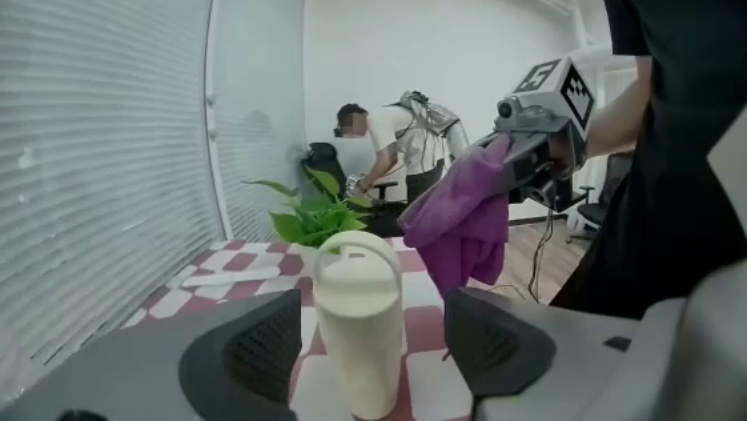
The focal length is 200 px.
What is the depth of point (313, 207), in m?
0.368
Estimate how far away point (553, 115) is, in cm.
15.2
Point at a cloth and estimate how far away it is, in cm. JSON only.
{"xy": [462, 215], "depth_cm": 15.2}
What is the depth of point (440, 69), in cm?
156.6
